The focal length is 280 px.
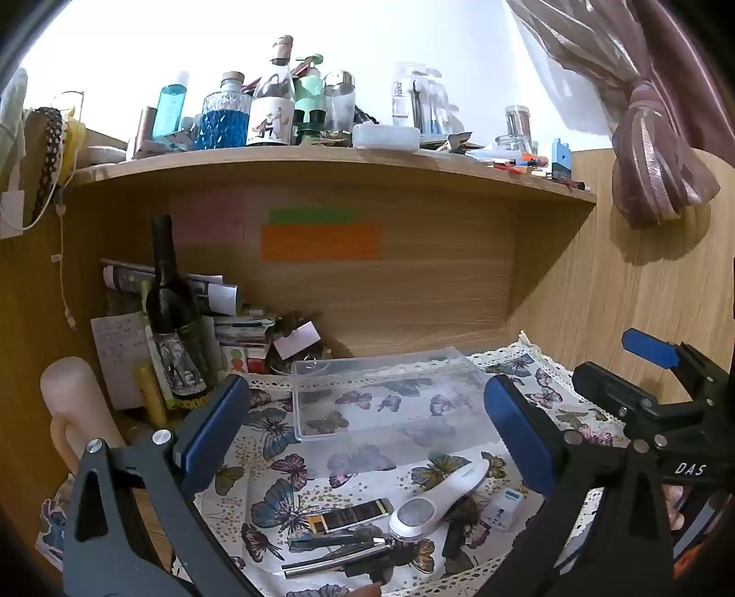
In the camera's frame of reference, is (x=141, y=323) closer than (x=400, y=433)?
No

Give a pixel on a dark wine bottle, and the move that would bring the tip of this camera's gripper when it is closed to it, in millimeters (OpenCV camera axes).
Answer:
(177, 317), offset (-221, -11, 142)

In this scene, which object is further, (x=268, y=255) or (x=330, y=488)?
(x=268, y=255)

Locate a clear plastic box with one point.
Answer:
(386, 395)

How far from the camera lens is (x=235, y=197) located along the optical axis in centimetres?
41.3

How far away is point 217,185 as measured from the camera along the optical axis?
1.237 ft

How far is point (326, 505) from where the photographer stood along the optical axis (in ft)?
0.751

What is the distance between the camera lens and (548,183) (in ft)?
0.995

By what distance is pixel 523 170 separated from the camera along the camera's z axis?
0.295 metres

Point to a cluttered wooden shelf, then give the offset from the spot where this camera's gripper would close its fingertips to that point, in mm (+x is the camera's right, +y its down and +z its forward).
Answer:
(321,160), offset (-43, -163, 113)

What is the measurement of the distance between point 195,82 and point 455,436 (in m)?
0.716

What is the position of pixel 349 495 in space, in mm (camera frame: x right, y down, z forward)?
(-19, 210, 245)

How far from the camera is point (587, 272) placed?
374 mm

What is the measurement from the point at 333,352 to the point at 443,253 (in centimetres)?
28.5

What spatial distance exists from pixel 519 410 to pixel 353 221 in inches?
17.23

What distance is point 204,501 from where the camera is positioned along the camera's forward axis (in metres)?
0.199

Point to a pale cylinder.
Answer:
(75,404)

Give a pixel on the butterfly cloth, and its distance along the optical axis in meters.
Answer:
(285, 459), 0.285 meters

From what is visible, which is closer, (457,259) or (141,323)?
(141,323)

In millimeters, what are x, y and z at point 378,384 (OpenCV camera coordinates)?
(18, 147, 458)

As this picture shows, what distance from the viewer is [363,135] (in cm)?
22.6

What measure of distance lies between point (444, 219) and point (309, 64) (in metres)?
0.371
